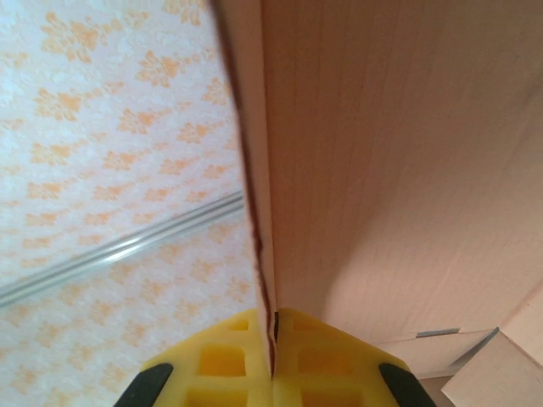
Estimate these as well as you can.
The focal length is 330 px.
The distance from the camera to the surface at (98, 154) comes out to 487 mm.
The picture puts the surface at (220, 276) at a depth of 745 mm.
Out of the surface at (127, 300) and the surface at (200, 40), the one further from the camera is the surface at (127, 300).
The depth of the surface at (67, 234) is 648 mm.
